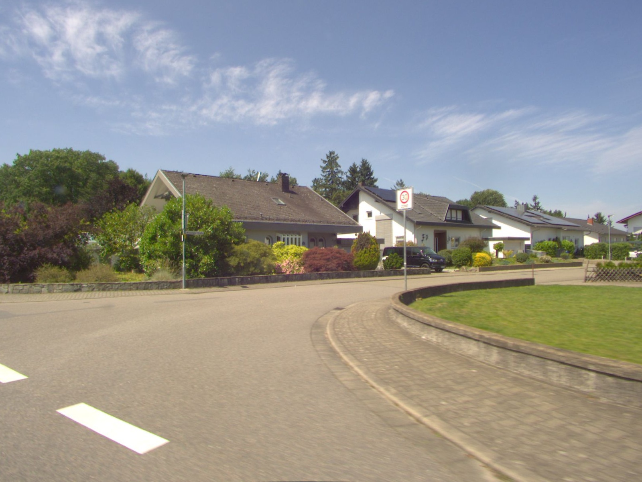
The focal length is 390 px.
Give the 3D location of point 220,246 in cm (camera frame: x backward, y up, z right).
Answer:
(-2061, -25, -535)

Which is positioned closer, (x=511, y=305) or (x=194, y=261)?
(x=511, y=305)

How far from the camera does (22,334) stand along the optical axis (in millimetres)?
7247

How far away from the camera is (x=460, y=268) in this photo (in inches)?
1241

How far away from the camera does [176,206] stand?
69.1 feet

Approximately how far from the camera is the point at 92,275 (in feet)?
60.9

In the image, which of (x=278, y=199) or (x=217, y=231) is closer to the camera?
(x=217, y=231)

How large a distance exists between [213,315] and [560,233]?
189ft

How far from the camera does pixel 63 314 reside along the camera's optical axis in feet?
31.7

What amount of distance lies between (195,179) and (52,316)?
2058 centimetres

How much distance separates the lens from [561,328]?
751 centimetres

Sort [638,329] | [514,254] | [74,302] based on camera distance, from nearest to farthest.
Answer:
[638,329]
[74,302]
[514,254]

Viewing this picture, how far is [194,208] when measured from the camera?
2152 cm

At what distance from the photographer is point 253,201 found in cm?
2867

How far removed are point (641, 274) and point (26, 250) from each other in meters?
30.0

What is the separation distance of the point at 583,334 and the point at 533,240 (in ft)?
161

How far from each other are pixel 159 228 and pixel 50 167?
73729 mm

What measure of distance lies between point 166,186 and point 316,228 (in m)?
11.9

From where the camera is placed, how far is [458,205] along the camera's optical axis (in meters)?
42.7

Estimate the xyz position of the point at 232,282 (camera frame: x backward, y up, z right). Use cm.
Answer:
(-1916, -197, -437)

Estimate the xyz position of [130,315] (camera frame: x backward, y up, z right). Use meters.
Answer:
(-9.64, -1.78, -4.78)

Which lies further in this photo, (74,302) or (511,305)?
(74,302)

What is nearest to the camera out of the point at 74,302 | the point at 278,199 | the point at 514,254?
the point at 74,302
